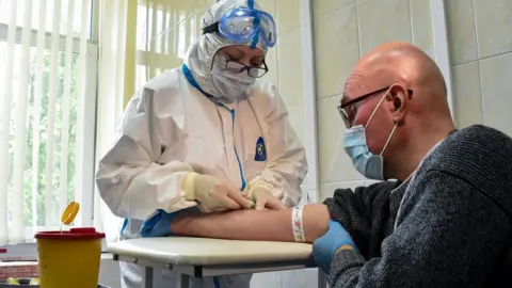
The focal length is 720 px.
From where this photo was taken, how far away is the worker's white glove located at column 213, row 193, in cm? Roughly 151.5 cm
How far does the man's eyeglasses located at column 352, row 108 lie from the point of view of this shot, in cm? Roughly 141.2 cm
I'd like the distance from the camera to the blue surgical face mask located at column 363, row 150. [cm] Roughly 138.7 cm
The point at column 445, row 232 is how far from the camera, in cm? Roughly 104.1 cm
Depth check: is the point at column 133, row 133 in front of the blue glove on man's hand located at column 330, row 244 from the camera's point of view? No
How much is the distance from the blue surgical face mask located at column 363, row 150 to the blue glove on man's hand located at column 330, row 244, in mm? Roughly 205 mm
